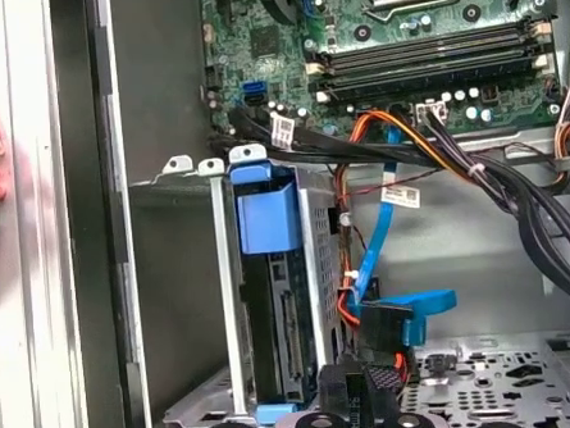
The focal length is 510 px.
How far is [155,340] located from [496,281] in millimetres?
230

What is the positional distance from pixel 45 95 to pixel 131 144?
0.238 meters

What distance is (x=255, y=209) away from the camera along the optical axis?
23.0 centimetres

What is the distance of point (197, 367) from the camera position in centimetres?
31.8

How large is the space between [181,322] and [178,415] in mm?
68

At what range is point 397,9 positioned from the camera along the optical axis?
0.344m

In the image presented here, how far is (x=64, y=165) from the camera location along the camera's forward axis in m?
0.237

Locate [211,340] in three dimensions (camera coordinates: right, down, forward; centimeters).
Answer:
(-4.8, 8.4, 34.8)

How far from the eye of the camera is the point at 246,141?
321 millimetres

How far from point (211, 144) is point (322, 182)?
0.370 feet

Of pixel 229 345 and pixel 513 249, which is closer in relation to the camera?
pixel 229 345

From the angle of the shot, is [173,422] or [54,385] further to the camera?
[54,385]

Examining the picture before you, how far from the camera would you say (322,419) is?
0.388 feet

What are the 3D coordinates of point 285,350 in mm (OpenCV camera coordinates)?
(0, 61, 232)

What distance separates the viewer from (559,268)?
0.223 m

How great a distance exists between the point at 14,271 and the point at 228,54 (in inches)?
10.67

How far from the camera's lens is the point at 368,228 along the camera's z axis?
1.222ft

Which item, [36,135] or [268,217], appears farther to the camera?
[36,135]

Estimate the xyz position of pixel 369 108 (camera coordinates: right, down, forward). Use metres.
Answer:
(0.056, -0.070, 0.332)

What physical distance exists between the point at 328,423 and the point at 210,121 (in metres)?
0.300

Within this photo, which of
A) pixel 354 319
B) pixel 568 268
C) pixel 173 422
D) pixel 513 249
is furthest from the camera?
pixel 513 249

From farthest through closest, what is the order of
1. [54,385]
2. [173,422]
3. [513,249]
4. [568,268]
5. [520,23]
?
[54,385] > [513,249] > [520,23] > [173,422] > [568,268]

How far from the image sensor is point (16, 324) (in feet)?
1.526
